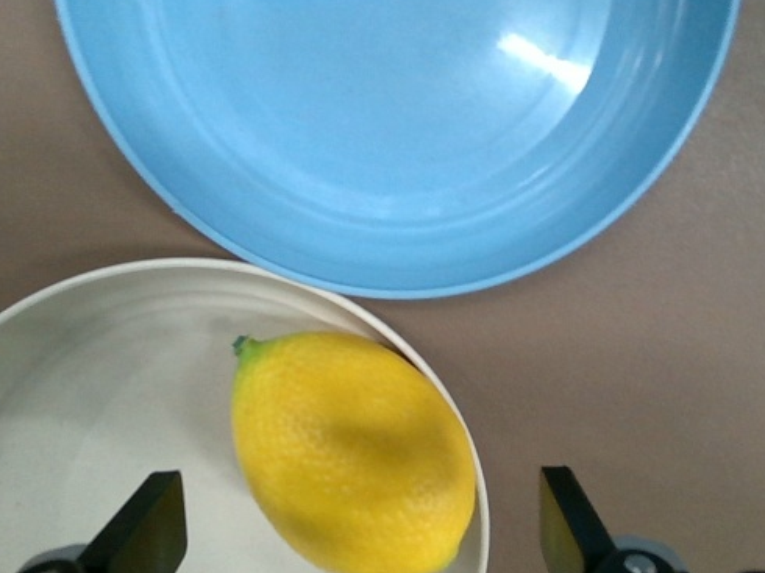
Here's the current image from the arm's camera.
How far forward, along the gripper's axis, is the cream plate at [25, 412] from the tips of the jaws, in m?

To be level with the cream plate at [25, 412], the gripper must still advance 0.040 m.

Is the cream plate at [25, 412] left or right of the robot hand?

With the gripper as reference, the cream plate at [25, 412] sits to the left.

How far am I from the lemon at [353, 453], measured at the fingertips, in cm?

The distance separating the lemon at [353, 453] from the fingertips is 0.7 cm.

